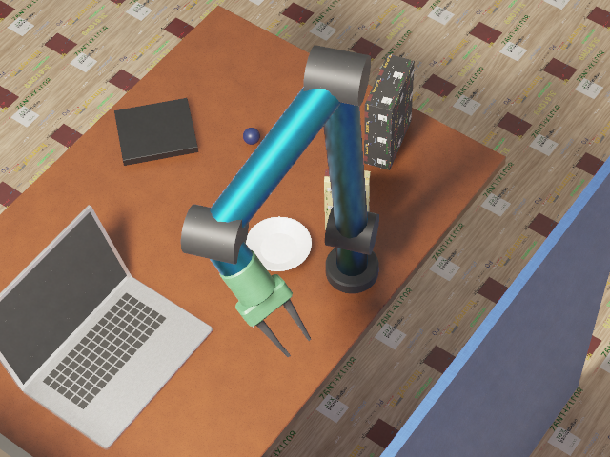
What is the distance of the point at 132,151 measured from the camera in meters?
3.152

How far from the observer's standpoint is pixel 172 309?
2915 millimetres

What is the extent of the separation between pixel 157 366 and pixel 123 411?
0.121m

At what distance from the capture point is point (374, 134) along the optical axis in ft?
9.988

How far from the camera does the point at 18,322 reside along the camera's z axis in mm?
2763

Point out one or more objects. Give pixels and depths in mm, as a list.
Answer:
- laptop (91, 333): 2886 mm
- box (155, 131): 3184 mm

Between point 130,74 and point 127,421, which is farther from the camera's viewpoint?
point 130,74

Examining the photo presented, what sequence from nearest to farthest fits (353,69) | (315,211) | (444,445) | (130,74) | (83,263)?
(353,69)
(444,445)
(83,263)
(315,211)
(130,74)

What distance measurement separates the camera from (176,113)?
3.213 meters

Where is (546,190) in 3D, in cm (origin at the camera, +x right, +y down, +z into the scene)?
(70.7, -11.0, 405.5)

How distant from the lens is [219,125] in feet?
10.556

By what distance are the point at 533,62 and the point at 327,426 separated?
142.1 centimetres

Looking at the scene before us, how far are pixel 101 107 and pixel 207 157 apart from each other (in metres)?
1.213

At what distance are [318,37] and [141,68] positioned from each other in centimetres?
57.2

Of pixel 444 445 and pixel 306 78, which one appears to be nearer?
pixel 306 78

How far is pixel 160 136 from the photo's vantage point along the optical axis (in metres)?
3.175

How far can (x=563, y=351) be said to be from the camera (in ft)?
10.609

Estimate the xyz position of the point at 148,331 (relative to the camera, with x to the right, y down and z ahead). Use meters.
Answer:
(-0.326, 0.215, 2.885)
